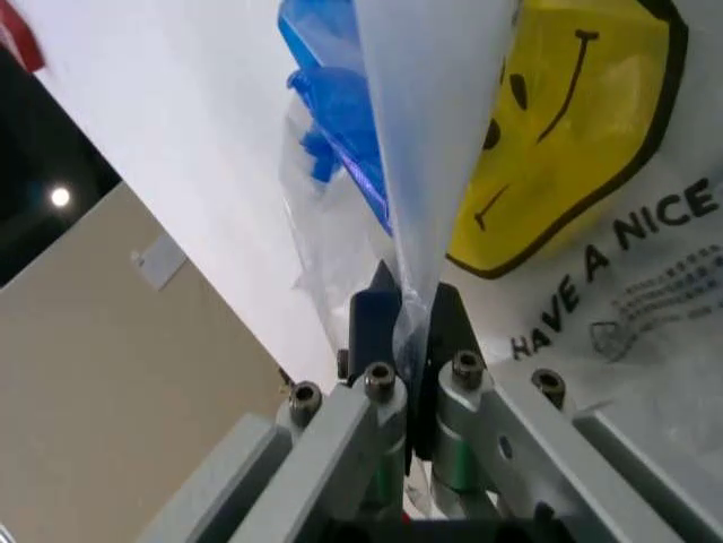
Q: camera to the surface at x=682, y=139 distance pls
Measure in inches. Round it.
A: 8 in
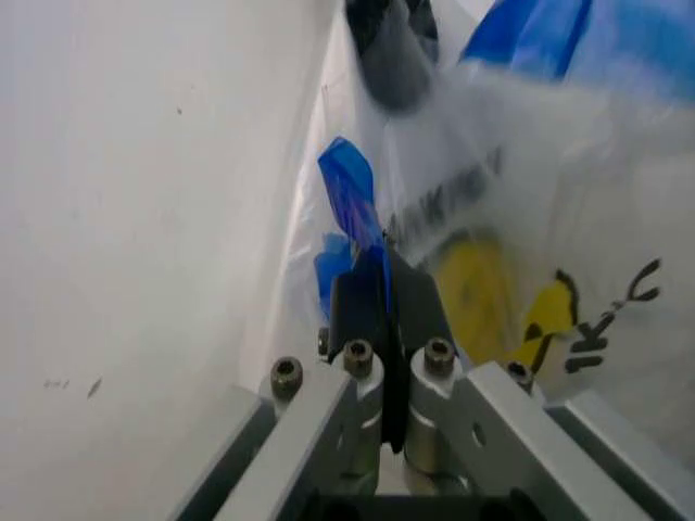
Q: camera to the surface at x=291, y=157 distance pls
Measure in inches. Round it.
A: 9 in
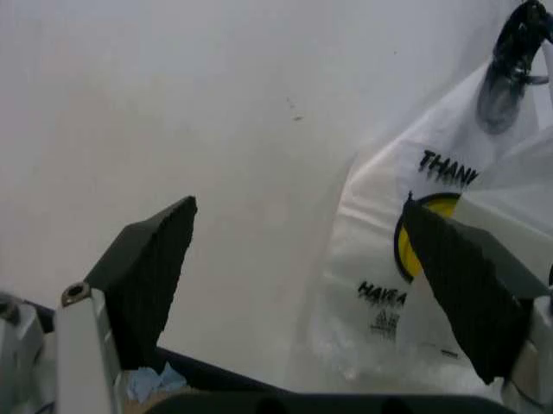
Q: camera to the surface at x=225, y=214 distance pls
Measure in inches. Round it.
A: 18 in
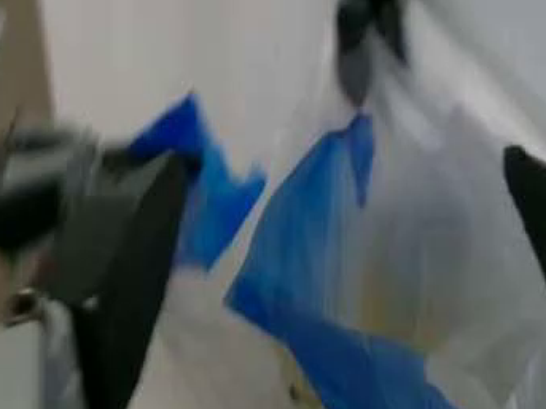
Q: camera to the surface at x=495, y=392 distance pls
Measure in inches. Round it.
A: 12 in
